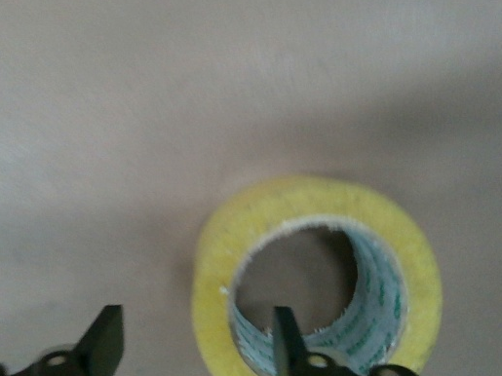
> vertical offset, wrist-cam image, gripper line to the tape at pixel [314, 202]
up 0.061 m
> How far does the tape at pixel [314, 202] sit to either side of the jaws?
right 0.047 m
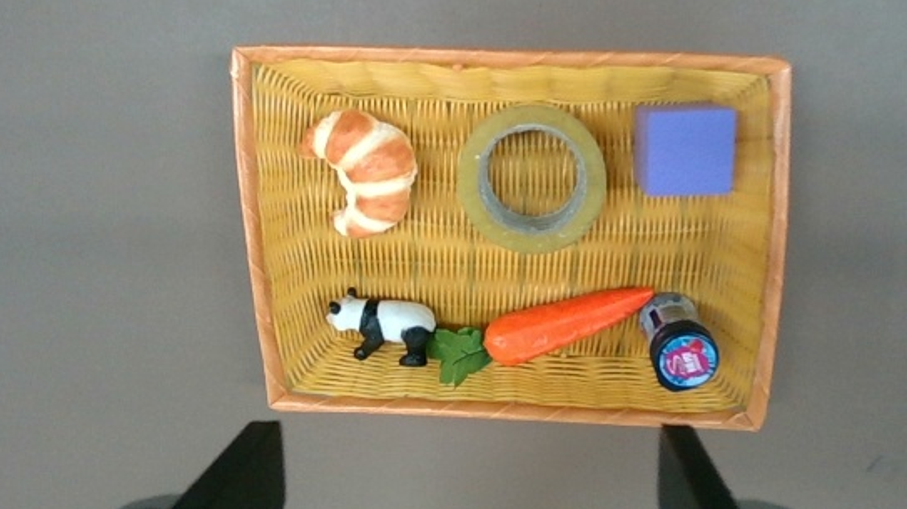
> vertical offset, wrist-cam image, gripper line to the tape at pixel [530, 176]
up 0.065 m
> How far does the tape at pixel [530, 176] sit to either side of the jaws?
right 0.025 m
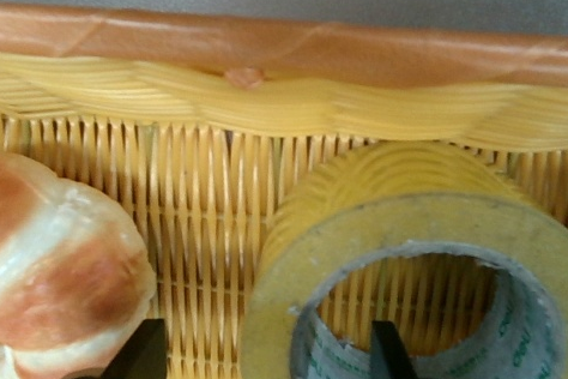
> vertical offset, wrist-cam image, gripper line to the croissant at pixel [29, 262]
up 0.041 m
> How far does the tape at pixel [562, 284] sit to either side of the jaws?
right 0.083 m
